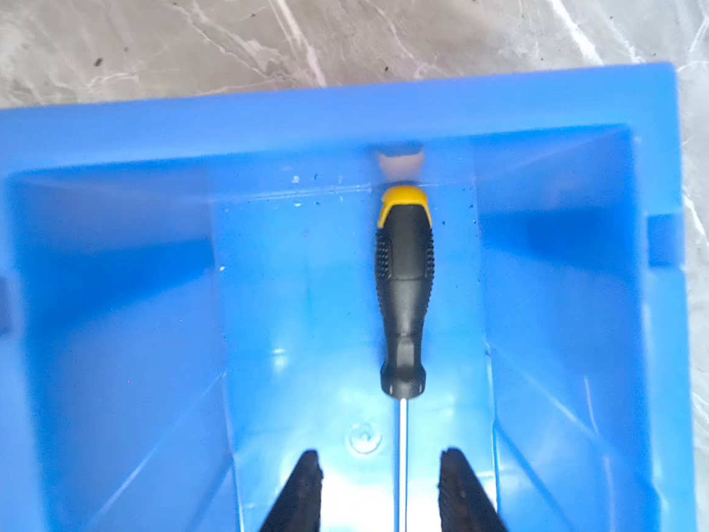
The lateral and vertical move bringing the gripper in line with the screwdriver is 0.3 inches right and 0.1 inches up.
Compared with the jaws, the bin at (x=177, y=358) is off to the left.
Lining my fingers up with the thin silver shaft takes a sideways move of 0.4 inches right.
